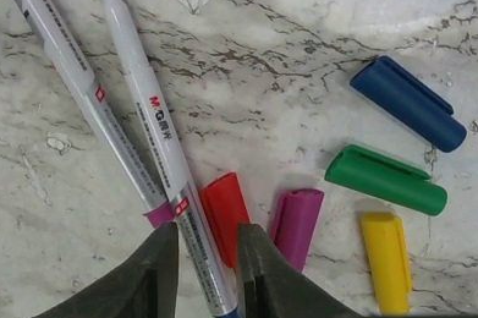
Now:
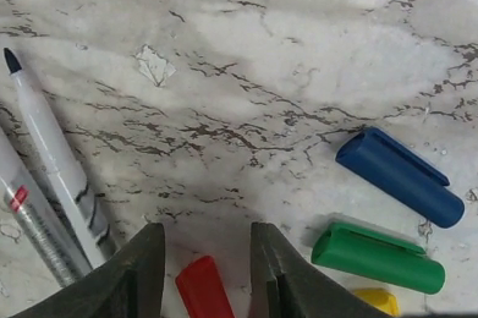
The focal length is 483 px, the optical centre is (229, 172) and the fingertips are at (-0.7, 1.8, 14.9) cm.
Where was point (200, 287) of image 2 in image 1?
[223, 204]
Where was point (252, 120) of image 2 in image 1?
[275, 47]
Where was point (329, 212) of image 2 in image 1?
[342, 136]
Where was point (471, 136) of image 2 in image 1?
[475, 69]
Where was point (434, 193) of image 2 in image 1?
[439, 120]
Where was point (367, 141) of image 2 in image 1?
[378, 66]
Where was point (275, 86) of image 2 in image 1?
[297, 16]
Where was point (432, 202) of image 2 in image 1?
[437, 128]
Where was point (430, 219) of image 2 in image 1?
[436, 145]
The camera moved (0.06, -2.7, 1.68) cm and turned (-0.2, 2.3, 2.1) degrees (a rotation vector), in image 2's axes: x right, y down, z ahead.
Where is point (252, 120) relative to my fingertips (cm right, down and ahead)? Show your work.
Same point in image 1: (275, 47)
Lens distortion: small
With the camera's turn undone = (275, 47) rotated by (0.2, -2.3, -2.1) degrees = (251, 44)
Disparity in y = 44 − 120 = -76 px
Pixels from centre = 44 − 172 = -128 px
Depth = (focal length × move down − pixels from centre × move ahead) / disparity = (483 × (-2.7) − (-128) × 1.68) / (-76) = (-1304.1 − (-215.04)) / (-76) = -1089.06 / (-76) = 14.3 cm
Right of the camera = (x − centre x) × depth / focal length = (252 − 229) × 14.3 / 483 = 0.7 cm
Down from the camera = (y − centre y) × depth / focal length = (120 − 172) × 14.3 / 483 = -1.5 cm
From the fingertips = (right, down, depth) − fingertips = (0.7, -1.5, 14.3) − (-0.7, 1.8, 14.9) = (1.4, -3.3, -0.6) cm
Between the fingers? no
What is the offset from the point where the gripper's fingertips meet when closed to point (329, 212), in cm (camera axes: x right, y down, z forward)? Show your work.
Same point in image 1: (342, 136)
Lens distortion: small
With the camera's turn undone = (342, 136) rotated by (0.2, -2.3, -2.1) degrees = (320, 131)
Disparity in y = 131 − 212 = -81 px
Pixels from centre = 131 − 172 = -41 px
Depth = (focal length × move down − pixels from centre × move ahead) / disparity = (483 × (-2.7) − (-41) × 1.68) / (-81) = (-1304.1 − (-68.88)) / (-81) = -1235.22 / (-81) = 15.2 cm
Right of the camera = (x − centre x) × depth / focal length = (329 − 229) × 15.2 / 483 = 3.1 cm
Down from the camera = (y − centre y) × depth / focal length = (212 − 172) × 15.2 / 483 = 1.3 cm
From the fingertips = (right, down, depth) − fingertips = (3.1, 1.3, 15.2) − (-0.7, 1.8, 14.9) = (3.8, -0.5, 0.3) cm
Between the fingers? maybe
